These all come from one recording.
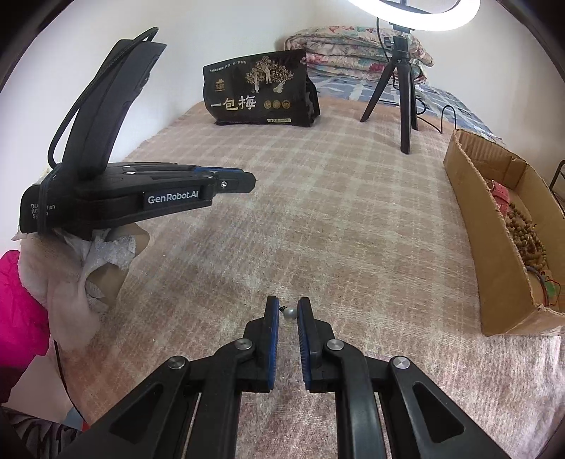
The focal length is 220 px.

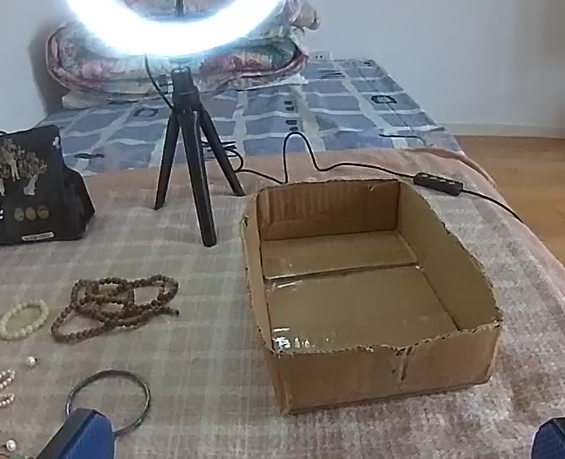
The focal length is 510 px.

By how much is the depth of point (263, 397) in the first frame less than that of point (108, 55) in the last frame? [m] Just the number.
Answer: 1.169
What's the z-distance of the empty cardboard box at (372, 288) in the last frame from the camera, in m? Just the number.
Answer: 0.465
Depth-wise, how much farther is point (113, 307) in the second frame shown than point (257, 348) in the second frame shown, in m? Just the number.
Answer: 0.064
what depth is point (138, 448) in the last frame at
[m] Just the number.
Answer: 0.321
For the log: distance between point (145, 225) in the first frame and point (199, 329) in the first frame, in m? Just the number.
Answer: 0.161
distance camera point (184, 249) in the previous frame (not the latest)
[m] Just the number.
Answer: 0.196
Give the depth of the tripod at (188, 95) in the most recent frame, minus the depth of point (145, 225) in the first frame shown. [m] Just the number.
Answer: 0.341
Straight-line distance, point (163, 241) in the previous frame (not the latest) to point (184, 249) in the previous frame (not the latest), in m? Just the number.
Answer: 0.035
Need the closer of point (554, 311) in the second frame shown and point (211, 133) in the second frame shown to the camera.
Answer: point (554, 311) in the second frame shown
